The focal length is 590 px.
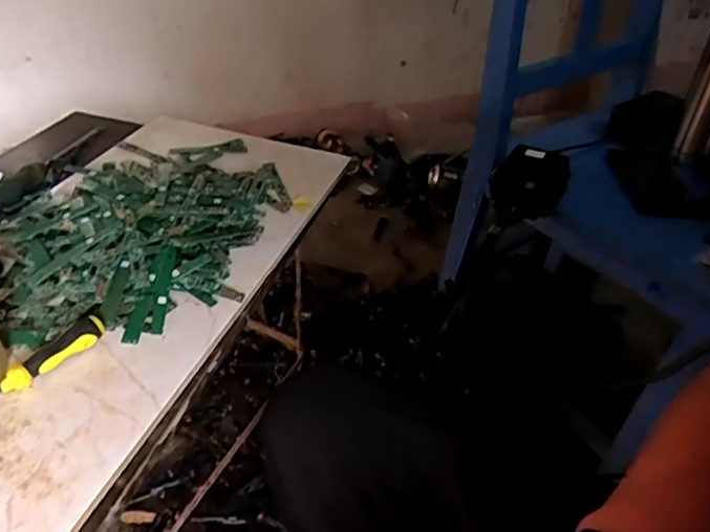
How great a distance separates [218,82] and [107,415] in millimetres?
1146

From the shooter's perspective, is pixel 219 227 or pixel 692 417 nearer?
pixel 692 417

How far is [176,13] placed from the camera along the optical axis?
1248mm

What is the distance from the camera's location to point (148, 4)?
1.216 meters

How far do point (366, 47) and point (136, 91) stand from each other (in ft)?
1.745

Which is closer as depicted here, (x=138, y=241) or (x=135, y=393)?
(x=135, y=393)

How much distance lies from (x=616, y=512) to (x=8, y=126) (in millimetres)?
1365

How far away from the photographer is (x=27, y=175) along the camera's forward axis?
0.650 metres

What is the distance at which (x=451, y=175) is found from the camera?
4.139ft

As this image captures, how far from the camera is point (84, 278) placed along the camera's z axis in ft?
1.731

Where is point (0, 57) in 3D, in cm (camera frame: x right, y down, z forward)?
(-72.2, -42.6, 118.6)

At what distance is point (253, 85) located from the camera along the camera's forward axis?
1.456 metres

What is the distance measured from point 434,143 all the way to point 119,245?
2.883 ft

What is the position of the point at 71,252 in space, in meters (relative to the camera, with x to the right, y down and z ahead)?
(-0.261, -0.012, 0.539)

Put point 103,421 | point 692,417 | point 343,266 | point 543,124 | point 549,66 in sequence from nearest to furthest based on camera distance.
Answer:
point 692,417
point 103,421
point 549,66
point 343,266
point 543,124

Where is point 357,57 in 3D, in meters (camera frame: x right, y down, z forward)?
(0.004, -0.482, 1.352)

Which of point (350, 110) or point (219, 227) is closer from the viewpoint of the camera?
point (219, 227)

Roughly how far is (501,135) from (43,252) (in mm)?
549

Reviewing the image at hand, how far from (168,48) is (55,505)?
1156 mm

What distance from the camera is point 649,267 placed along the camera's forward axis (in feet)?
2.119

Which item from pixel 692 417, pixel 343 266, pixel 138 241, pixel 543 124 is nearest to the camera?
pixel 692 417

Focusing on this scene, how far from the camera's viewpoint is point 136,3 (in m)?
1.207

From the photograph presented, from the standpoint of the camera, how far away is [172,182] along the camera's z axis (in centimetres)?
63.3
